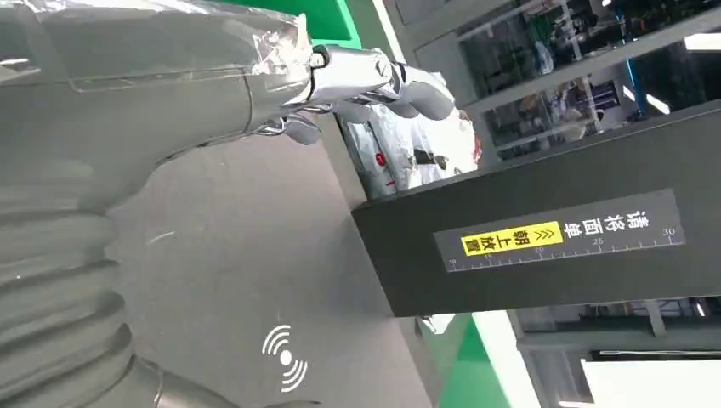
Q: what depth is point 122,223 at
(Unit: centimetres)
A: 21 centimetres
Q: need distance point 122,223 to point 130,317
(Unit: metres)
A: 0.05 metres
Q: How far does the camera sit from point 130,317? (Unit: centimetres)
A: 21 centimetres
